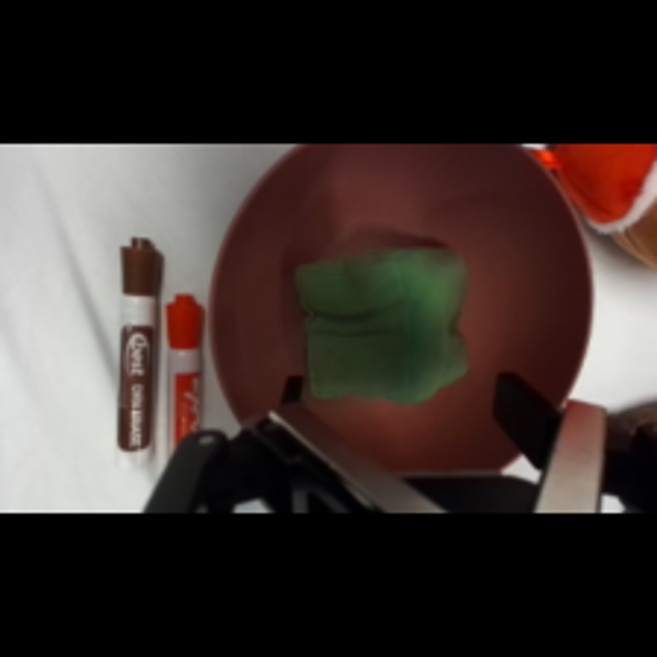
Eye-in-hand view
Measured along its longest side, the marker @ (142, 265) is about 122 millimetres.
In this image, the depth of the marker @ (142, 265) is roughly 181 millimetres.
